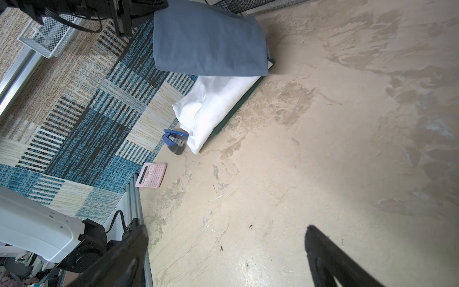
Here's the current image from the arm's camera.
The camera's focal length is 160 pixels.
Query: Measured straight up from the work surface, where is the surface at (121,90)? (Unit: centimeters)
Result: 19.0
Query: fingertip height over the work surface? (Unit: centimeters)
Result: 15.7
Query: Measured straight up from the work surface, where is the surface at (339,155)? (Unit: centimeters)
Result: 0.0
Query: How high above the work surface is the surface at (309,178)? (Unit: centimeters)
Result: 0.0
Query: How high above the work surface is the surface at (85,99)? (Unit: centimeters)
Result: 25.5
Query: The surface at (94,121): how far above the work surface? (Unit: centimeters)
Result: 20.7
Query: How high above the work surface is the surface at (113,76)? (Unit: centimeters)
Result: 22.6
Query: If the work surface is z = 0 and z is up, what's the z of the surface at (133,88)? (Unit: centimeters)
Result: 16.4
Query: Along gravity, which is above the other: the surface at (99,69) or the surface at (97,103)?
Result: surface at (99,69)
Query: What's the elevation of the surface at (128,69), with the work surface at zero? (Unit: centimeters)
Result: 20.5
